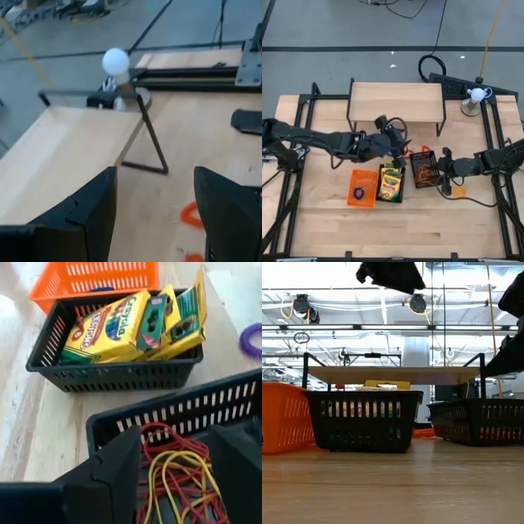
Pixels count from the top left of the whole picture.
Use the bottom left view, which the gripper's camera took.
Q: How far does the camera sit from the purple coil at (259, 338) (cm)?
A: 26.5 centimeters
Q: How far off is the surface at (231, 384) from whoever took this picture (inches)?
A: 7.0 inches
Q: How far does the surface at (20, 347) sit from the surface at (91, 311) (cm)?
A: 11.4 centimeters
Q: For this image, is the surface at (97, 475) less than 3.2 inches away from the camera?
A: Yes
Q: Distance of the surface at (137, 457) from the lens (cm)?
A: 9.0 centimeters
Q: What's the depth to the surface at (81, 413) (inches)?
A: 9.5 inches
